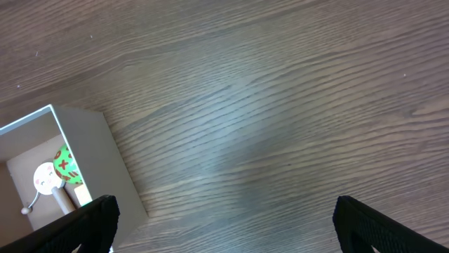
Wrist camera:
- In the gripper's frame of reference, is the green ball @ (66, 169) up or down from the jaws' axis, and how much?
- down 105 millimeters
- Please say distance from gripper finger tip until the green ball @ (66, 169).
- about 291 millimeters
